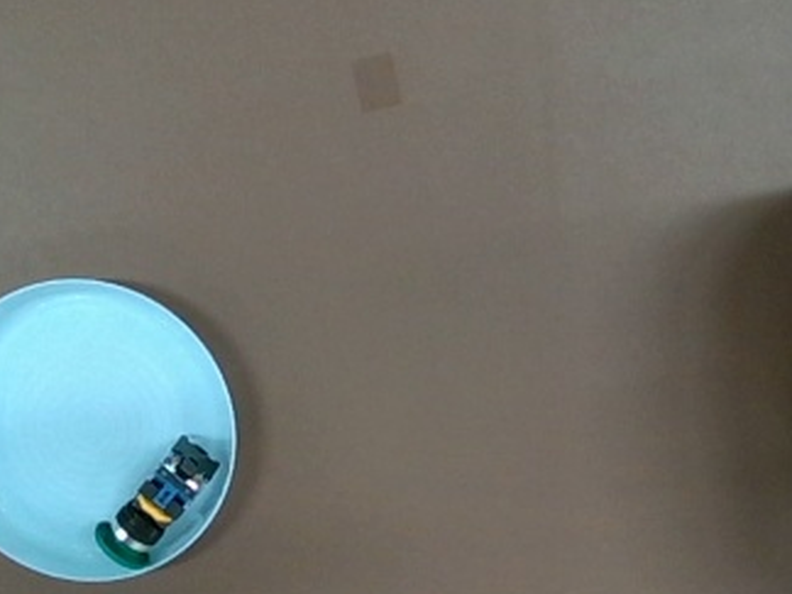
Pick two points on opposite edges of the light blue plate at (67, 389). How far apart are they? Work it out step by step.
True size ≈ 18.4 cm
Edges: (84, 279), (84, 580)
Size in pixels = 580 - 279 = 301 px
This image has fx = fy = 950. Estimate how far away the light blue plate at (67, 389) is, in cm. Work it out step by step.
Distance = focal length × true size / size in pixels = 950 × 18.4 / 301 = 58.1 cm
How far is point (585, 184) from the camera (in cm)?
54.5
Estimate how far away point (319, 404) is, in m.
0.574
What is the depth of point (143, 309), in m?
0.563
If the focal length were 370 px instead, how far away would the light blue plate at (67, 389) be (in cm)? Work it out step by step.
Distance = focal length × true size / size in pixels = 370 × 18.4 / 301 = 22.6 cm
